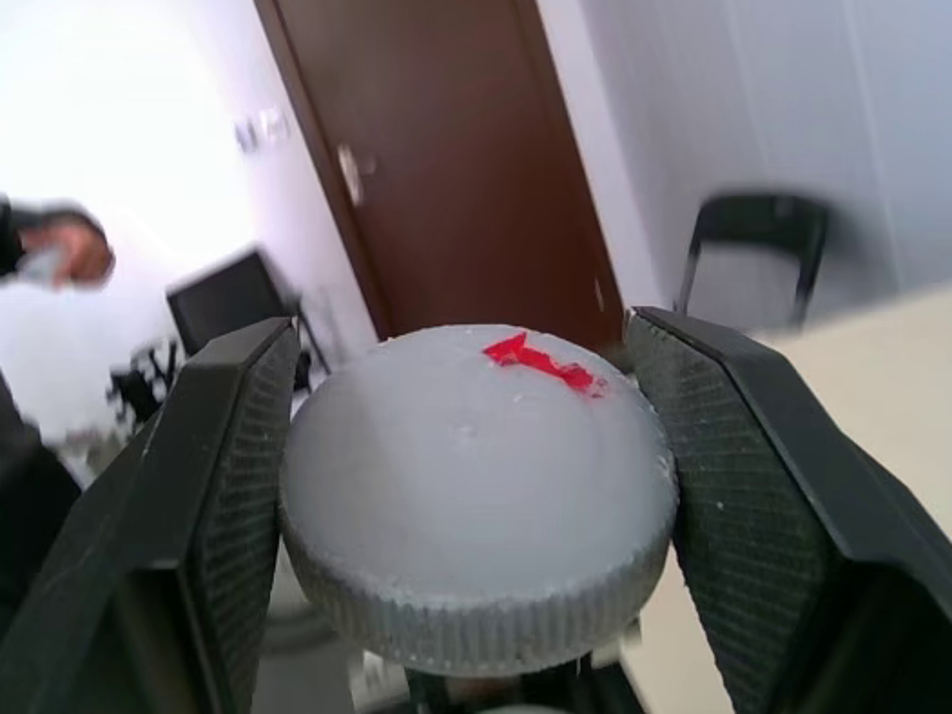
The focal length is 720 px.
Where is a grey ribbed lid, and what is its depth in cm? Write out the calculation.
Position in the image: (481, 508)
Endpoints: (281, 501), (675, 501)
Size in the image = 675 - 281 = 394 px
Physical size ~ 4.5 cm
Depth = focal length * physical size / size in the image = 720 * 4.5 / 394 = 8.2 cm
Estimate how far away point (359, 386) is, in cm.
9.6
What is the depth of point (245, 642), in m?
0.07
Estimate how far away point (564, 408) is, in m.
0.09
